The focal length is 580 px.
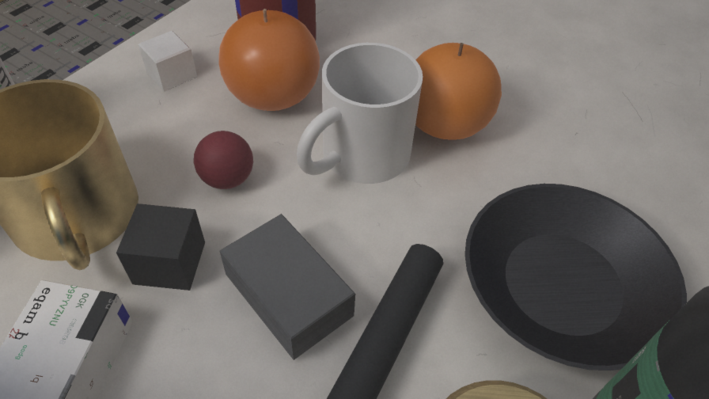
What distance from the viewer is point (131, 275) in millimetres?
372

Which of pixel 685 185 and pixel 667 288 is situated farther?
pixel 685 185

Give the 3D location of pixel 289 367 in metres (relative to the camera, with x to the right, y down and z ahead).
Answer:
(-0.039, 0.102, 0.350)

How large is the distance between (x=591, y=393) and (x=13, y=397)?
0.32m

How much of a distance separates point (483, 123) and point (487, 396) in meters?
0.21

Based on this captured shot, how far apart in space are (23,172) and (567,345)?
1.278ft

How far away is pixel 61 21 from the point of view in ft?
5.83

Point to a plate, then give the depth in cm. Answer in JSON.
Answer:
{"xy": [572, 274], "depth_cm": 39.3}

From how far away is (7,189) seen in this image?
13.09 inches

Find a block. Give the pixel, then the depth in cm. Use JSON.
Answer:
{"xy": [288, 285], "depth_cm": 35.0}

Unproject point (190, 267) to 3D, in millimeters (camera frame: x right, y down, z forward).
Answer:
(-106, 44, 375)

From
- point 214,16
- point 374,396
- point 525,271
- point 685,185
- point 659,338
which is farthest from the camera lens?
point 214,16

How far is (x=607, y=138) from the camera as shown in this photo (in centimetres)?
48.3

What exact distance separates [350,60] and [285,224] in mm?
138

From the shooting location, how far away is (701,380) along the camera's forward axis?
0.693ft

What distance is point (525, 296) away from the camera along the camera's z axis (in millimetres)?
381

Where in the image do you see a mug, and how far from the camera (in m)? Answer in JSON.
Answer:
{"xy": [78, 183], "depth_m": 0.351}

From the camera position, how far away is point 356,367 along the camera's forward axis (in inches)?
12.80

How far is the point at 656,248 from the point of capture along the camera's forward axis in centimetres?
38.8
